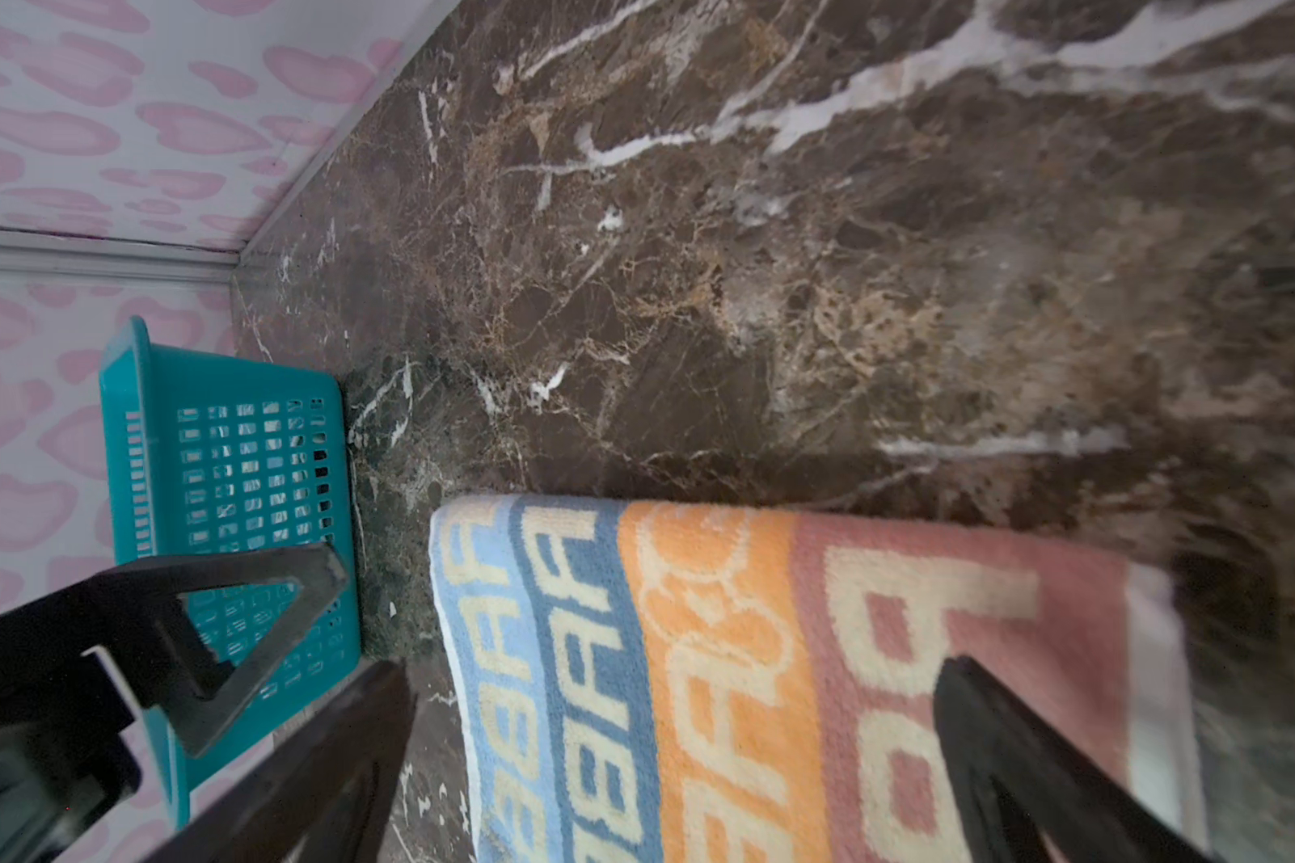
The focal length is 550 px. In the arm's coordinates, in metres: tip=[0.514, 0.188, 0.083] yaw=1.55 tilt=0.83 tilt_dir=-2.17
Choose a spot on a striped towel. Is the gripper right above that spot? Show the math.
Striped towel: pixel (698, 658)
Going straight down, the gripper lands at: (806, 592)
Gap right in the image ~ -0.038 m
Gap up in the image ~ -0.032 m
Image right, in the arm's axes = (cos(yaw), sin(yaw)) = (cos(1.55), sin(1.55)) = (0.021, 1.000)
Image up, in the arm's axes = (-sin(yaw), cos(yaw)) = (-1.000, 0.021)
Move = gap right * image right + gap up * image up = -0.038 * (0.021, 1.000) + (-0.032) * (-1.000, 0.021) = (0.031, -0.039) m
Goal = tip + move = (0.514, 0.188) + (0.031, -0.039) = (0.545, 0.149) m
Length of the move = sqrt(0.031**2 + (-0.039)**2) = 0.050 m
Lined up (within 0.02 m)? 0.050 >= 0.02, so no
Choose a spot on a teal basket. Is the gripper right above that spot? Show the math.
Teal basket: pixel (223, 433)
Going straight down, the gripper lands at: (806, 592)
Gap right in the image ~ -0.337 m
Gap up in the image ~ 0.011 m
Image right, in the arm's axes = (cos(yaw), sin(yaw)) = (cos(1.55), sin(1.55)) = (0.021, 1.000)
Image up, in the arm's axes = (-sin(yaw), cos(yaw)) = (-1.000, 0.021)
Move = gap right * image right + gap up * image up = -0.337 * (0.021, 1.000) + 0.011 * (-1.000, 0.021) = (-0.018, -0.337) m
Goal = tip + move = (0.514, 0.188) + (-0.018, -0.337) = (0.496, -0.149) m
Length of the move = sqrt((-0.018)**2 + (-0.337)**2) = 0.337 m
Lined up (within 0.02 m)? 0.337 >= 0.02, so no
